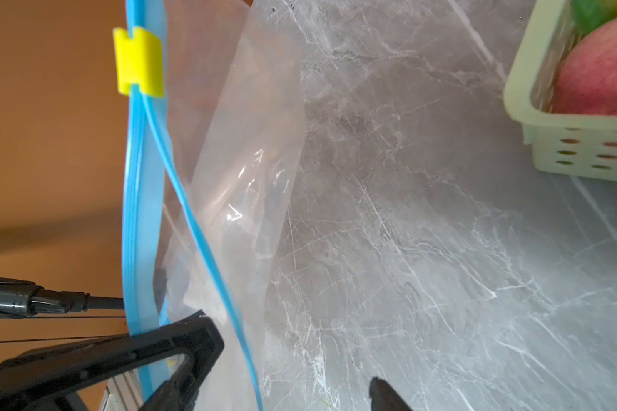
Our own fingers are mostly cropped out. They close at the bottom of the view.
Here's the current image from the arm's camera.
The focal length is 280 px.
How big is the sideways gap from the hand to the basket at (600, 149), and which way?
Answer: Right 6.4 inches
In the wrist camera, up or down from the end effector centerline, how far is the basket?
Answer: Up 2.4 inches
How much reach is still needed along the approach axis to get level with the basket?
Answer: 3.2 inches
